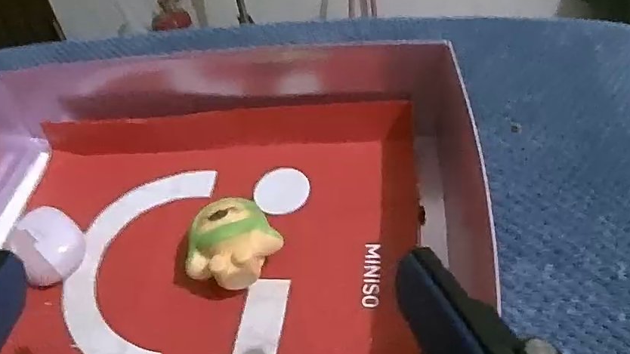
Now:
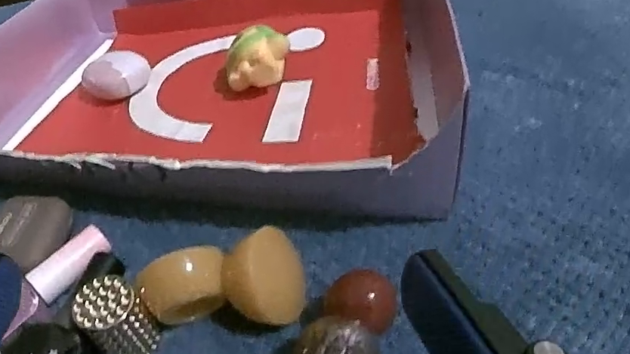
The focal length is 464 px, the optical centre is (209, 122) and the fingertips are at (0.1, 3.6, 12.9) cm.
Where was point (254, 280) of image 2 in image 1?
out of view
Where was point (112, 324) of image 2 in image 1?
out of view
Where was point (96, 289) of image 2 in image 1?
out of view
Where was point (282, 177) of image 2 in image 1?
out of view
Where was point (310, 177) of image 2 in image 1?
out of view
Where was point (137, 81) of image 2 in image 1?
[70, 260]
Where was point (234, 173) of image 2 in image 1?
out of view
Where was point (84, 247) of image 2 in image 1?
out of view
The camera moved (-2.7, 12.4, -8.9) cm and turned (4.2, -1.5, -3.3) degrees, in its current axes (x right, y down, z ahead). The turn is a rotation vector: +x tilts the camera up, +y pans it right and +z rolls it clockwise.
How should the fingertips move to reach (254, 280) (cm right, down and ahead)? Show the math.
In image 1: out of view, so can't triangulate
Depth: about 15.6 cm
Right of the camera: about 1.6 cm
Down from the camera: about 5.6 cm
Offset = (right, down, depth) - fingertips = (1.6, 5.6, 15.6) - (0.1, 3.6, 12.9) = (1.5, 2.0, 2.7) cm
Between the fingers? no
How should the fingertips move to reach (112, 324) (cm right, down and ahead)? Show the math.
In image 1: out of view, so can't triangulate
Depth: about 15.1 cm
Right of the camera: about -3.4 cm
Down from the camera: about 7.2 cm
Offset = (right, down, depth) - fingertips = (-3.4, 7.2, 15.1) - (0.1, 3.6, 12.9) = (-3.5, 3.6, 2.2) cm
Between the fingers? no
